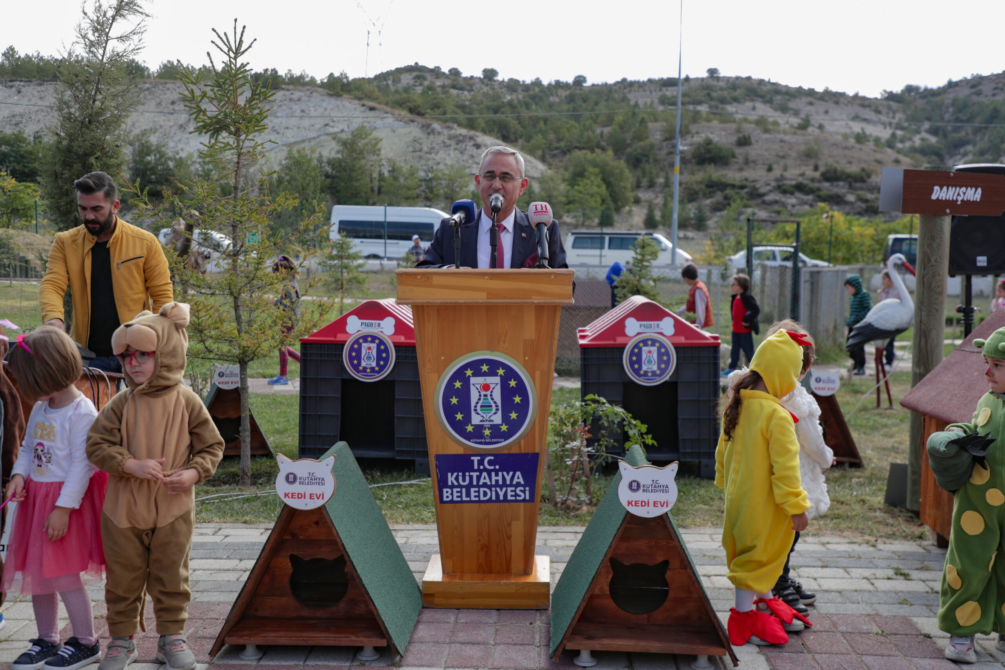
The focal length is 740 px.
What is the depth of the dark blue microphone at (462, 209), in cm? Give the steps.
Opposite edges: (463, 199), (463, 224)
True span parallel to the image plane ~ 11.7 cm
Apparent span = 224 - 199 = 25 px
Distance from the camera = focal length * true span / apparent span = 740 * 11.7 / 25 = 346.3 cm
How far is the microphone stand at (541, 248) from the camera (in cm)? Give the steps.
Opposite edges: (542, 222), (541, 268)
True span parallel to the image plane ~ 19.9 cm
Apparent span = sqrt((542 - 541)**2 + (268 - 222)**2) = 46 px
Distance from the camera = focal length * true span / apparent span = 740 * 19.9 / 46 = 320.1 cm
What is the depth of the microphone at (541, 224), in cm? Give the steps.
Opposite edges: (540, 201), (540, 268)
True span parallel to the image plane ~ 29.1 cm
Apparent span = 268 - 201 = 67 px
Distance from the camera = focal length * true span / apparent span = 740 * 29.1 / 67 = 321.4 cm
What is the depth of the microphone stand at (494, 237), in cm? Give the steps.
Opposite edges: (494, 213), (494, 268)
True span parallel to the image plane ~ 24.5 cm
Apparent span = 268 - 213 = 55 px
Distance from the camera = focal length * true span / apparent span = 740 * 24.5 / 55 = 329.6 cm
